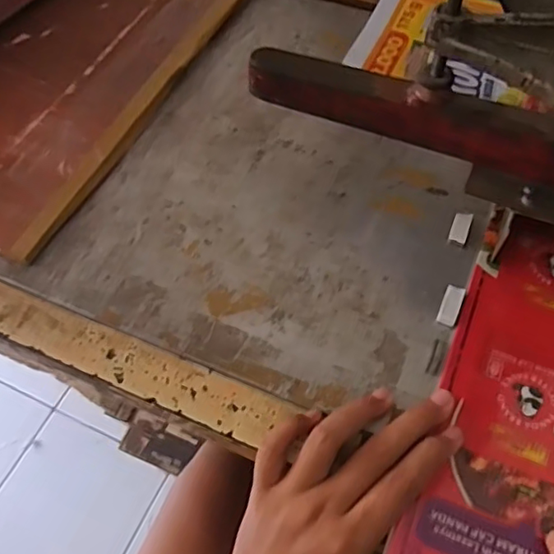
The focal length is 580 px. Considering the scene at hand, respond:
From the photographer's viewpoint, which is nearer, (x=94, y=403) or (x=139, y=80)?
(x=139, y=80)

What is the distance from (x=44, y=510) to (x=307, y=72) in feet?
3.74

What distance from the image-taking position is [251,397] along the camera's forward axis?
36.4 cm

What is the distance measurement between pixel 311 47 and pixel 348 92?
0.18 m

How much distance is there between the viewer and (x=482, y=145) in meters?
0.39

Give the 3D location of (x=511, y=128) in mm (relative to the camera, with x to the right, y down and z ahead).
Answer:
(152, -96, 374)

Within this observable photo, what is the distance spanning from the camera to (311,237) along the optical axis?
0.43m

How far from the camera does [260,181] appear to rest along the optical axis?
0.46 m

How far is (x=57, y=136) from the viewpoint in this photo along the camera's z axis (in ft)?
1.54

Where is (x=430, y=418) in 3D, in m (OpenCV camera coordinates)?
(0.091, 0.084, 0.341)

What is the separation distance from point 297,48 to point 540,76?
0.29 meters

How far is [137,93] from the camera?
1.648 feet

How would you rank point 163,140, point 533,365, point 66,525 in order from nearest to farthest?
point 533,365
point 163,140
point 66,525

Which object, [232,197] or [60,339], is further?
[232,197]

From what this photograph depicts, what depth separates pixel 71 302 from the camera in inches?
15.78

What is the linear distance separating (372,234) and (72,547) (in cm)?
107.4

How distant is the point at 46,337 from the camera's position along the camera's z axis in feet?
1.28

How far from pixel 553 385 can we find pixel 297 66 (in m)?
0.27

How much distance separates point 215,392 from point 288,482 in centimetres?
7.4

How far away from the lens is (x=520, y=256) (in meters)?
0.41

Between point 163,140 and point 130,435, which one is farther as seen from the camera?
point 130,435

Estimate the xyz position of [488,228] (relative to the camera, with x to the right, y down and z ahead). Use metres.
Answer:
(0.156, -0.036, 0.426)

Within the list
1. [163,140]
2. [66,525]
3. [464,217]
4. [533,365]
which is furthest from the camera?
[66,525]
